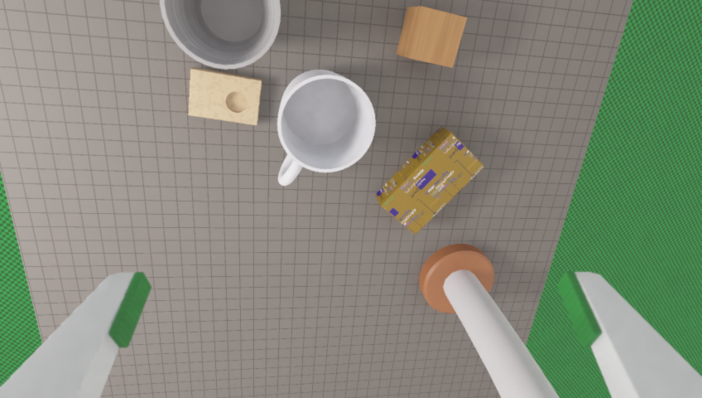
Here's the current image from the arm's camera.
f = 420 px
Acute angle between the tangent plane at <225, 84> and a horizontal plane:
0°
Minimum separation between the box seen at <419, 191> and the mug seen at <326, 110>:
6.8 centimeters
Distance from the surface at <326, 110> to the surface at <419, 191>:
12.5 centimeters
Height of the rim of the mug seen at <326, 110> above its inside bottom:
6.6 centimeters
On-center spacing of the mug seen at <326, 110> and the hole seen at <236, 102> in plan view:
7.9 centimeters
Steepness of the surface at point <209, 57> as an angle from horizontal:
80°
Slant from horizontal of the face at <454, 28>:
0°
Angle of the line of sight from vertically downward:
25°
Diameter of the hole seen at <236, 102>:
2.0 centimeters
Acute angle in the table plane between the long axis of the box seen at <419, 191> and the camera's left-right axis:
47°
